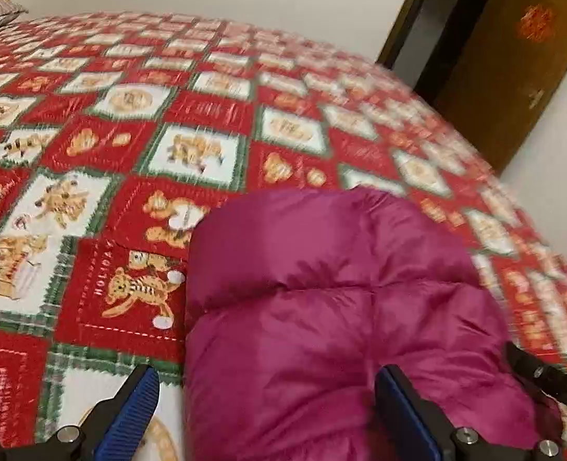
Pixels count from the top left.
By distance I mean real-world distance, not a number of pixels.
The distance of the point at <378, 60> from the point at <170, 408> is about 237.6 centimetres.
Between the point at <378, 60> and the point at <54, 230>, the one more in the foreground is the point at <54, 230>.
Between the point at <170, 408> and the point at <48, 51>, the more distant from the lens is the point at <48, 51>.
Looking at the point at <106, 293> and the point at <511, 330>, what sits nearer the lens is the point at <106, 293>.
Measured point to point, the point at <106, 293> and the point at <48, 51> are 58.9 centimetres apart.
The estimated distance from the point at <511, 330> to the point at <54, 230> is 39.1 centimetres.
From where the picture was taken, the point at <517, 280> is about 31.3 centimetres away.
